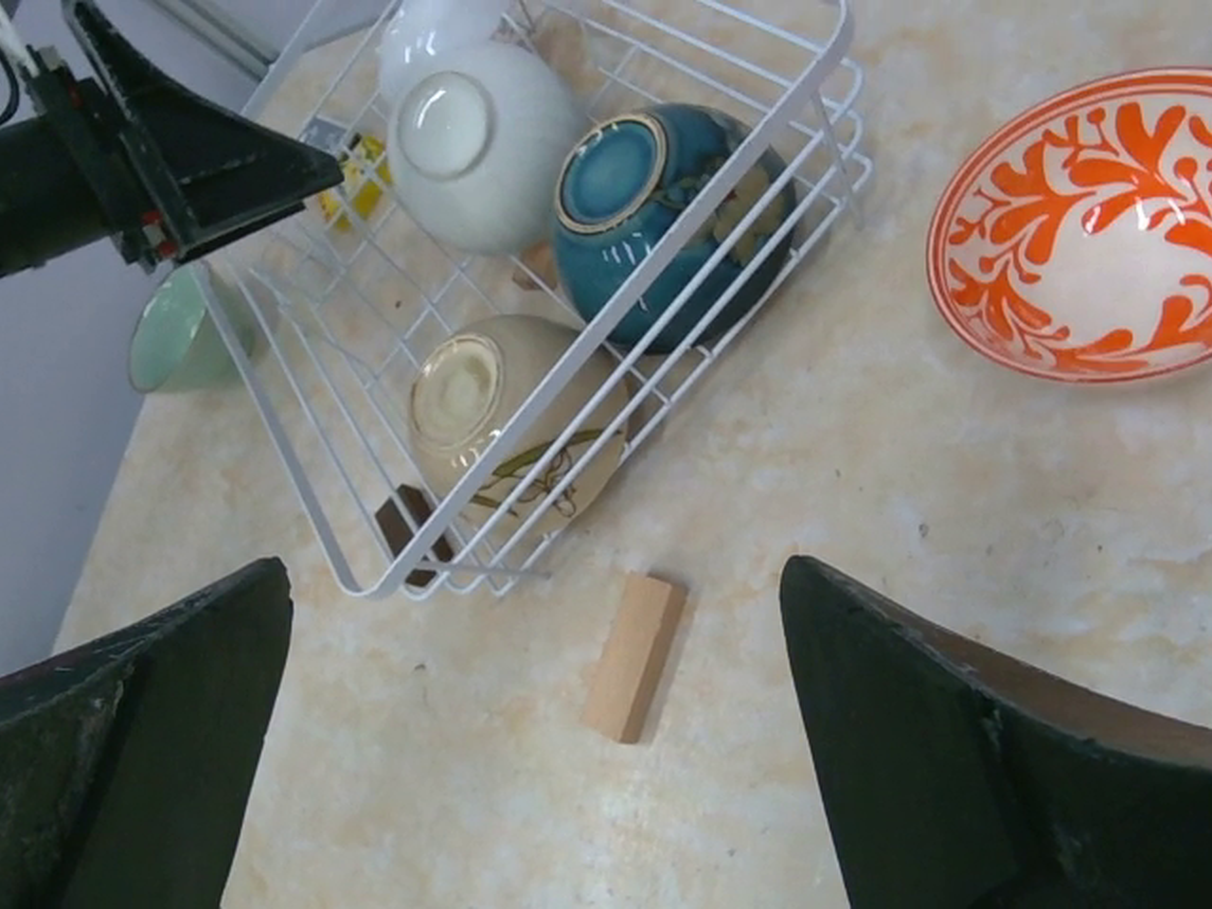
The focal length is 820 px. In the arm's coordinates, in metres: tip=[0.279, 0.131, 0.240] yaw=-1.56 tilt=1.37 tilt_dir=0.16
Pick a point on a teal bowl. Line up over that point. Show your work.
Teal bowl: pixel (642, 161)
Going straight down, the gripper lands at: (890, 721)
Offset right in the image: about -0.038 m
Offset up in the image: about 0.226 m
Image right, in the arm's axes = (cos(yaw), sin(yaw)) = (cos(-1.56), sin(-1.56)) = (0.011, -1.000)
Image up, in the arm's axes = (-sin(yaw), cos(yaw)) = (1.000, 0.011)
Move = offset right * image right + offset up * image up = -0.038 * (0.011, -1.000) + 0.226 * (1.000, 0.011) = (0.226, 0.040) m
New position = tip + move = (0.279, 0.131) + (0.226, 0.040) = (0.505, 0.171) m
Distance to move = sqrt(0.226^2 + 0.040^2) = 0.230 m
Lined up to begin with (within 0.02 m)? 0.230 >= 0.02, so no
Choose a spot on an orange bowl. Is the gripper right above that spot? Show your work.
Orange bowl: pixel (1139, 218)
Going straight down, the gripper lands at: (890, 721)
Offset right in the image: about 0.128 m
Offset up in the image: about 0.168 m
Image right, in the arm's axes = (cos(yaw), sin(yaw)) = (cos(-1.56), sin(-1.56)) = (0.011, -1.000)
Image up, in the arm's axes = (-sin(yaw), cos(yaw)) = (1.000, 0.011)
Move = offset right * image right + offset up * image up = 0.128 * (0.011, -1.000) + 0.168 * (1.000, 0.011) = (0.169, -0.126) m
New position = tip + move = (0.279, 0.131) + (0.169, -0.126) = (0.448, 0.005) m
Distance to move = sqrt(0.169^2 + (-0.126)^2) = 0.211 m
Lined up (within 0.02 m)? 0.211 >= 0.02, so no
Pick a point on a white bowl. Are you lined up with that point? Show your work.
White bowl: pixel (487, 127)
Going straight down, the gripper lands at: (890, 721)
Offset right in the image: about -0.120 m
Offset up in the image: about 0.290 m
Image right, in the arm's axes = (cos(yaw), sin(yaw)) = (cos(-1.56), sin(-1.56)) = (0.011, -1.000)
Image up, in the arm's axes = (-sin(yaw), cos(yaw)) = (1.000, 0.011)
Move = offset right * image right + offset up * image up = -0.120 * (0.011, -1.000) + 0.290 * (1.000, 0.011) = (0.289, 0.123) m
New position = tip + move = (0.279, 0.131) + (0.289, 0.123) = (0.568, 0.254) m
Distance to move = sqrt(0.289^2 + 0.123^2) = 0.314 m
Lined up (within 0.02 m)? 0.314 >= 0.02, so no
